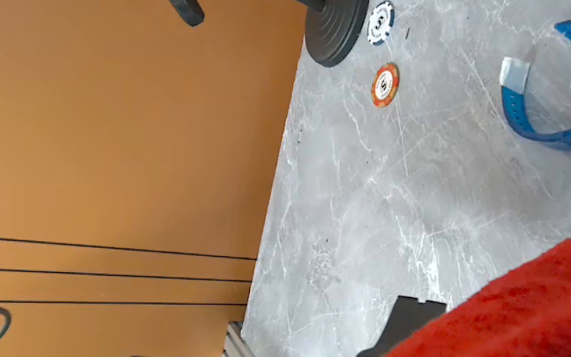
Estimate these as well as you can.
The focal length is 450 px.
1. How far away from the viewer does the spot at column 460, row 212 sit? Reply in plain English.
From the viewpoint of this photo, the spot at column 460, row 212 is 0.345 meters away.
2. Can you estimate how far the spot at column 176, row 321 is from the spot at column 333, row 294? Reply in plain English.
The direct distance between the spot at column 333, row 294 and the spot at column 176, row 321 works out to 0.304 meters.
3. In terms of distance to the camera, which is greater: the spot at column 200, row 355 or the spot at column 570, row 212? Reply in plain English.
Ranking the spot at column 200, row 355 and the spot at column 570, row 212 by depth, the farther comes out as the spot at column 200, row 355.
